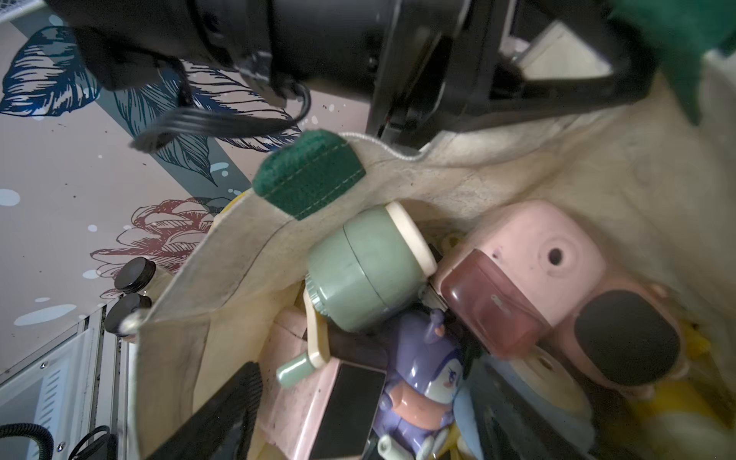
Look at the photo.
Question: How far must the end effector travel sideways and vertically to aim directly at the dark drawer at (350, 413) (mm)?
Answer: 10 to the left / 68 down

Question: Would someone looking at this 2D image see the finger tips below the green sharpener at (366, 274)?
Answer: yes

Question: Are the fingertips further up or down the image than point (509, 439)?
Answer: up

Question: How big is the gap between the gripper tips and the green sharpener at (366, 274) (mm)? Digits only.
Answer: 52

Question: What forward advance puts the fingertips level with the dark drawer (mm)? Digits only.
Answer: 26

